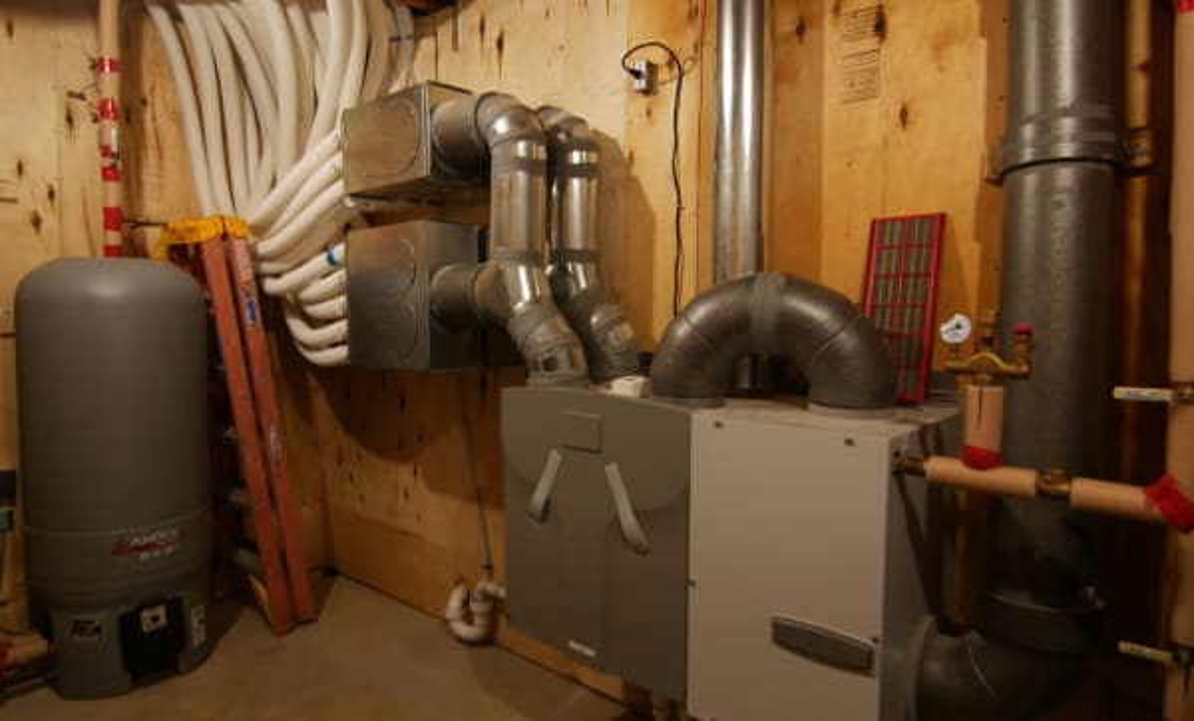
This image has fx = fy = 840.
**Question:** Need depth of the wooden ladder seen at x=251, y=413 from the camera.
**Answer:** Around 245 centimeters

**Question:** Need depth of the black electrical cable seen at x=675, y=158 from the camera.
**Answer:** Around 193 centimeters

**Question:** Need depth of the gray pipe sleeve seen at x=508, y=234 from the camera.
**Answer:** Around 184 centimeters

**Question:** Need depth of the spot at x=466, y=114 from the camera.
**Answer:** Around 193 centimeters

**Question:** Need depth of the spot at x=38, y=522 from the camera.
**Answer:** Around 215 centimeters

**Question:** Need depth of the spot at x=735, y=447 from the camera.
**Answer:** Around 141 centimeters

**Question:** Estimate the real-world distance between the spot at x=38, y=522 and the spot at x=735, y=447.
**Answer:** Around 185 centimeters

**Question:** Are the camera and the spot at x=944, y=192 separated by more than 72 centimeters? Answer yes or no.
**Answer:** Yes

